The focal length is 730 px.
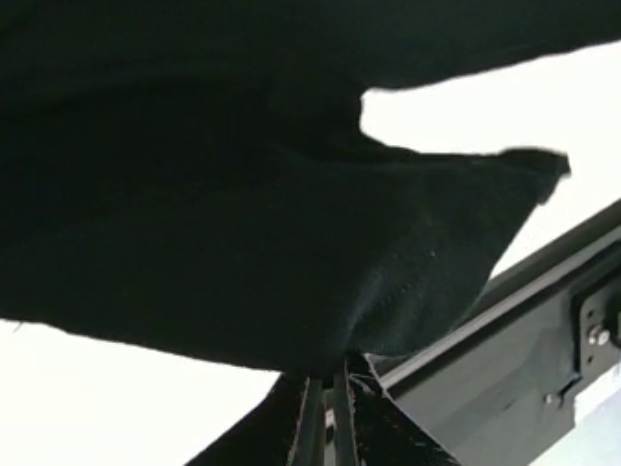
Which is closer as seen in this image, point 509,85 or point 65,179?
point 65,179

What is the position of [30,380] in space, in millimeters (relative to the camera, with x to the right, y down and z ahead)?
(-109, 57, 279)

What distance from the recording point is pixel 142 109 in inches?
10.19

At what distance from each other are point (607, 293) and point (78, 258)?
0.363 m

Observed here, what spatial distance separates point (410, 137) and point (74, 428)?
0.198m

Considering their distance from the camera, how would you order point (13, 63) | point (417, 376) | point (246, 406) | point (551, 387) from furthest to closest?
point (551, 387) > point (417, 376) > point (246, 406) > point (13, 63)

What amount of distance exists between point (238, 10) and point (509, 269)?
0.237 m

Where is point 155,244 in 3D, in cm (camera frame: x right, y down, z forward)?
(-5.4, 0.4, 25.1)

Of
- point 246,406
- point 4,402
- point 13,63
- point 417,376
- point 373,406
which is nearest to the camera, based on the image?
point 373,406

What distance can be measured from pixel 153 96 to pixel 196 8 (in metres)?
0.035

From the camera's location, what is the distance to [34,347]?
27.5 centimetres

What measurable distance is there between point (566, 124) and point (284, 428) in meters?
0.359

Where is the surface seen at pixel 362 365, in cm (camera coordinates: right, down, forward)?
(0.8, 2.3, 12.5)

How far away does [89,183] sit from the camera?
246 mm

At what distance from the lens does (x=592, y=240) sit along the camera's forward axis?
465mm

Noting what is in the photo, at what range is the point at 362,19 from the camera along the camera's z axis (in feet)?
0.979

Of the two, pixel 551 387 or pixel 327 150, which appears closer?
pixel 327 150

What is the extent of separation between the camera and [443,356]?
1.370 ft

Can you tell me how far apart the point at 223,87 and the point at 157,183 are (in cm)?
4.8

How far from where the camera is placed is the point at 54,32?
0.238 m

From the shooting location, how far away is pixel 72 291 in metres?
0.249

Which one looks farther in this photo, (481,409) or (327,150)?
(481,409)

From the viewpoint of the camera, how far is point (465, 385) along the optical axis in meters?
0.436
